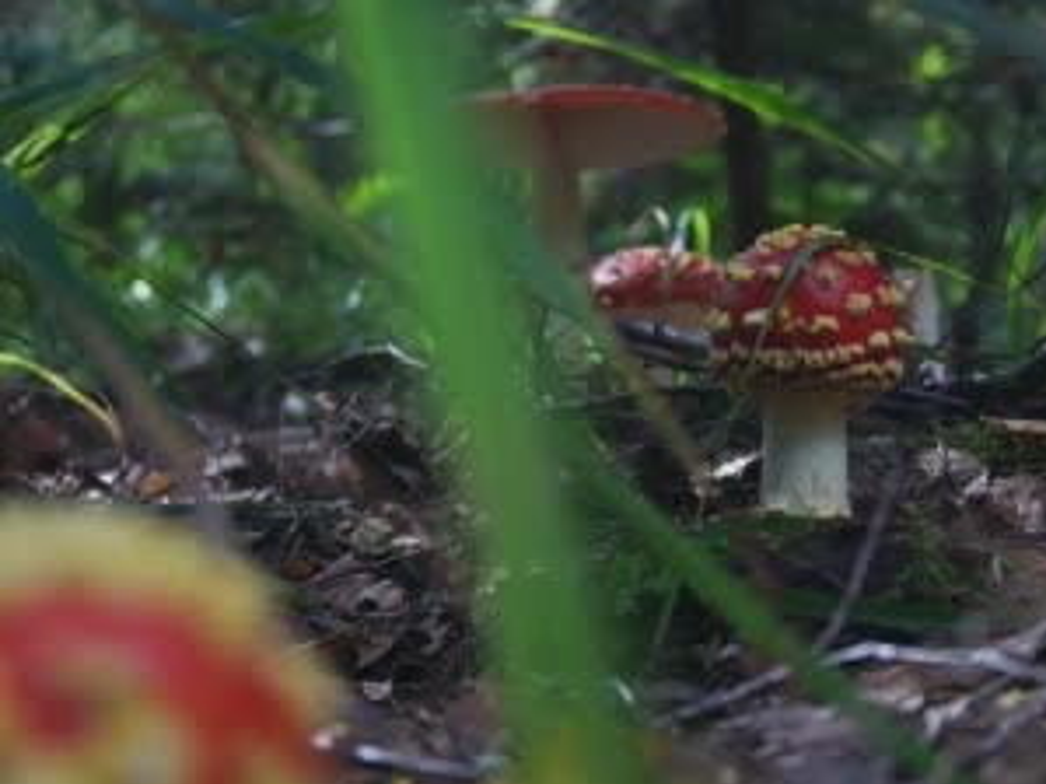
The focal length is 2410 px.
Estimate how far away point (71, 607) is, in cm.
44.7
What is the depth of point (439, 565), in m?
0.744
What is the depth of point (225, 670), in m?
0.451
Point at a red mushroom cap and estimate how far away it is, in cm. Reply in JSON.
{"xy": [603, 124], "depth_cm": 119.5}
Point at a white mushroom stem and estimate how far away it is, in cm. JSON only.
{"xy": [557, 204], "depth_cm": 124.0}
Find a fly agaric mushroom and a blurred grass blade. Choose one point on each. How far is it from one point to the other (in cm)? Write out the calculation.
Fly agaric mushroom: pixel (806, 355), depth: about 79.0 cm
Blurred grass blade: pixel (718, 85), depth: about 81.2 cm
Gap across the image: about 9.7 cm
Depth gap = 81.2 - 79.0 = 2.2 cm
Distance = sqrt(gap across the image^2 + depth gap^2) = sqrt(9.7^2 + 2.2^2) = 9.9 cm
